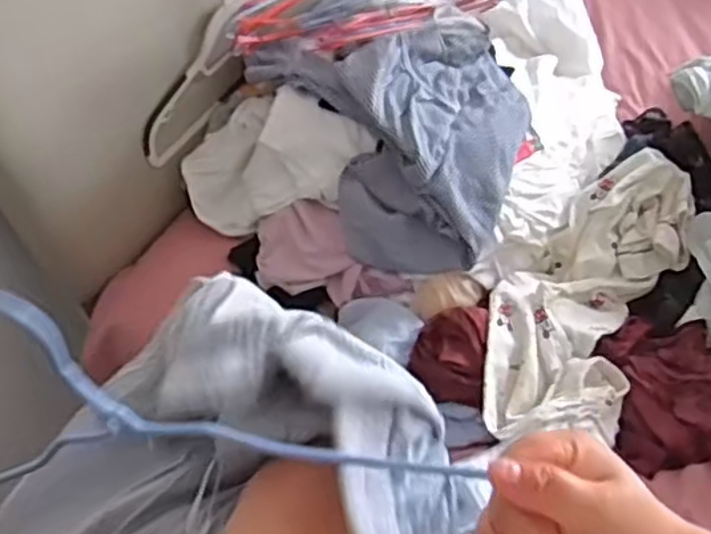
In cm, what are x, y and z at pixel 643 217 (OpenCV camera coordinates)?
(43.3, -7.5, 114.0)

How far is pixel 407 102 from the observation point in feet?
3.442

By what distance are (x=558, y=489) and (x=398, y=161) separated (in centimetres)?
72.4

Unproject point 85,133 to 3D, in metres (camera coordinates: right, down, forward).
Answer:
(-0.328, -0.167, 1.104)

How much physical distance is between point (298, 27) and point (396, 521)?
88.2cm

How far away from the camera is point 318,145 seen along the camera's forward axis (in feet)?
3.544

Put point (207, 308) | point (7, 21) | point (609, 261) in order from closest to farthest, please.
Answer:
1. point (207, 308)
2. point (7, 21)
3. point (609, 261)

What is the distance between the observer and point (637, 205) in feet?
3.706

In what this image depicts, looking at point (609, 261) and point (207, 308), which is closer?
point (207, 308)

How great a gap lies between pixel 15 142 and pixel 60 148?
54 millimetres

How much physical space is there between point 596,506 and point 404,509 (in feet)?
0.381

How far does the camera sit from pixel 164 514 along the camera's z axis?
518 mm

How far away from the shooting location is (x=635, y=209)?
1126 millimetres

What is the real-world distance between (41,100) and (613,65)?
3.125 ft

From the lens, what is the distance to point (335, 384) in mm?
431

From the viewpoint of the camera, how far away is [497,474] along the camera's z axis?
37.2 cm

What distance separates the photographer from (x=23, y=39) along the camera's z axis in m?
1.013

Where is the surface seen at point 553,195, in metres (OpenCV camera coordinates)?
(0.290, -0.103, 1.129)

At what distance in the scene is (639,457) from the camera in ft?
3.161

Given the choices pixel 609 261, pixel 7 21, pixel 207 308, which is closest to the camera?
pixel 207 308

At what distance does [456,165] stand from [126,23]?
44.6 centimetres
